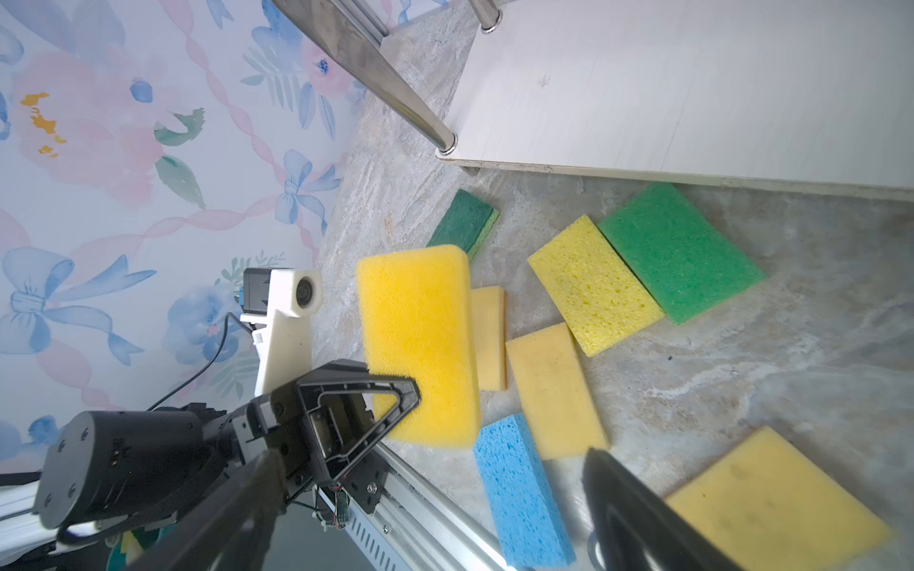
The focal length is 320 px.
Which has less clearance from the photo's bottom edge, the chrome leg at <366, 72> or the blue sponge at <531, 530>?
the blue sponge
Which arrow key, left or right, moves a cursor on this image from the chrome leg at <366, 72> toward the pale yellow sponge at <601, 298>?
right
Suppose the picture is shown in a mirror. Does the pale yellow sponge at <601, 298> then appear on the left?
yes
When handing tools across in bottom-to-top image order, which of the blue sponge at <531, 530> or the pale yellow sponge at <601, 298> passes over first?
the blue sponge
With a barrier placed midway between the blue sponge at <531, 530> and the chrome leg at <366, 72>, which side of it in the image, left or right, would the arm reach to grab the blue sponge at <531, 530>?
right
